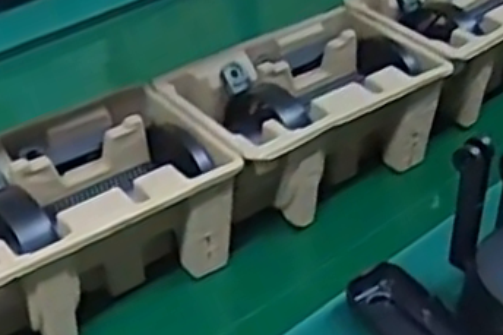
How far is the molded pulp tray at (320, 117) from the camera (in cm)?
76.3
